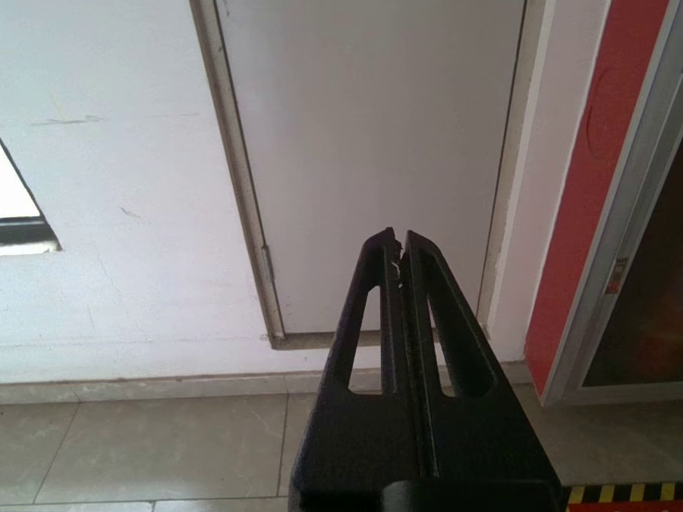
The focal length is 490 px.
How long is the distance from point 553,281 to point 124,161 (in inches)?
34.00

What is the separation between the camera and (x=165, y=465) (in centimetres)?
120.3

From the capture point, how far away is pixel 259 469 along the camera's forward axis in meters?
1.172

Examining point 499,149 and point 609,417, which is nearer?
point 499,149

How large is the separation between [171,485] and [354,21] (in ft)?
3.517

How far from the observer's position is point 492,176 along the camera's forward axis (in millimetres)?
963

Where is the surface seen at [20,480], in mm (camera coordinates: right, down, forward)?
(-786, 550, 1209)

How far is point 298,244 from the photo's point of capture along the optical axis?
1070 mm

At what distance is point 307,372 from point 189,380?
0.316m

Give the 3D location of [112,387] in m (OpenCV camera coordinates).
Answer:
(-0.614, 0.355, 1.335)

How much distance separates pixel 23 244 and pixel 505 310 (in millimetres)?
1083

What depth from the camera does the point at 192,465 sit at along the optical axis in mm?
1196

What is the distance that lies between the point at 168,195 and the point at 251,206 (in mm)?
158

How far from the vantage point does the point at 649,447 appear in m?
1.134

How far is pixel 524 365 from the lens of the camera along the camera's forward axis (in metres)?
1.252

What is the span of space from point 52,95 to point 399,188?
63.0 cm

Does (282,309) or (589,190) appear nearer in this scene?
(589,190)

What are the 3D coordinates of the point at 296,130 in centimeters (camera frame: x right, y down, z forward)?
(-8.1, -22.8, 90.7)

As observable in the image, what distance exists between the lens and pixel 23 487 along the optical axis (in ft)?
3.919

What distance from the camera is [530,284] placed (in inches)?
42.58
